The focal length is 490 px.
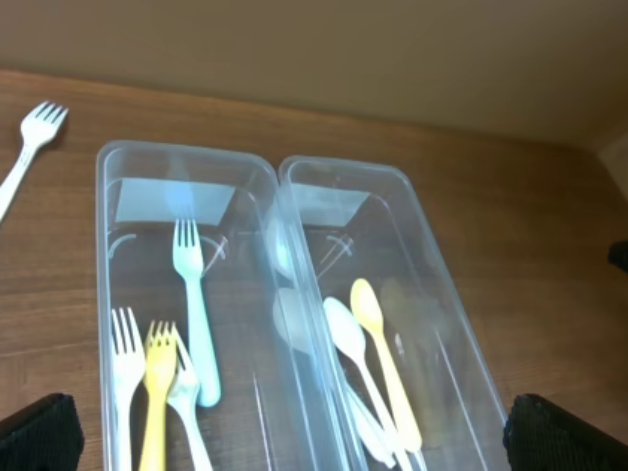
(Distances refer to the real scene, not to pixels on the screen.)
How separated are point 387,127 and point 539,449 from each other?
1.957 ft

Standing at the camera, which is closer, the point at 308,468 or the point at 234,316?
the point at 308,468

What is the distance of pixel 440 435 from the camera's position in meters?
0.432

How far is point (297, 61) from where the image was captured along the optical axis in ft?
1.761

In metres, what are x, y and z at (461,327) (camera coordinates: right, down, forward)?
(0.116, 0.073, 0.385)

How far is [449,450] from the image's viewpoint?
1.400ft

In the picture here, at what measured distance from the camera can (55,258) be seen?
36.8 cm

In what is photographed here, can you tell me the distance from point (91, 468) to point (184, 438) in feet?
0.204

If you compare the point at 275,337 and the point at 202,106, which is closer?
the point at 275,337

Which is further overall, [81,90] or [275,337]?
[81,90]

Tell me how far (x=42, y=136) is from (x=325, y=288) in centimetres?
28.6

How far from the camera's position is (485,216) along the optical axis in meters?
0.638

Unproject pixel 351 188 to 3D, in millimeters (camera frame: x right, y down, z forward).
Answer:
(34, -43, 449)

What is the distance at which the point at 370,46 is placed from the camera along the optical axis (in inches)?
21.38

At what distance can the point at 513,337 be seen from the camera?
0.542 metres

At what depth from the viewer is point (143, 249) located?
0.404m

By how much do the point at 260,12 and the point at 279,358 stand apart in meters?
0.327

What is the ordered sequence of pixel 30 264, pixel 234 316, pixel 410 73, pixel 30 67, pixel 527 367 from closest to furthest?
pixel 30 264, pixel 234 316, pixel 30 67, pixel 527 367, pixel 410 73

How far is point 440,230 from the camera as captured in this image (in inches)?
23.02

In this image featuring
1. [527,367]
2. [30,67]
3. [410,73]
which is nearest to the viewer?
[30,67]

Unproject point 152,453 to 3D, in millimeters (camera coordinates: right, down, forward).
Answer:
(-108, 146, 315)

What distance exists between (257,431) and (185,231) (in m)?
0.178

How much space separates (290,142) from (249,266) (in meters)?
0.178
